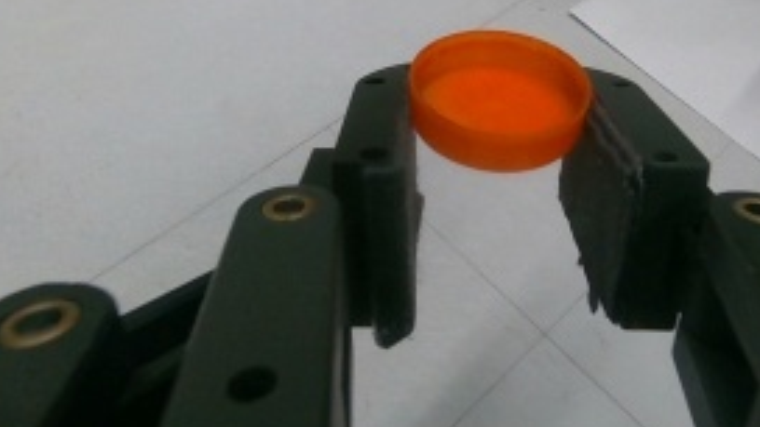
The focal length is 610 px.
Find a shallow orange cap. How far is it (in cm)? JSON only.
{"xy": [476, 62], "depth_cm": 11.3}
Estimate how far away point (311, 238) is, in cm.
7.2
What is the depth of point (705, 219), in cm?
8.0
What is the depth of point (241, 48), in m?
0.211
